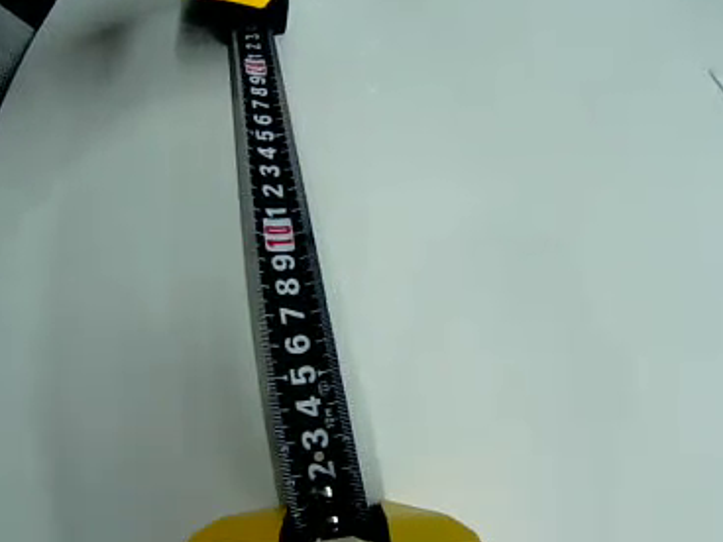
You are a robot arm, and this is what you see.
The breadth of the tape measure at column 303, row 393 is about 2.3 cm.
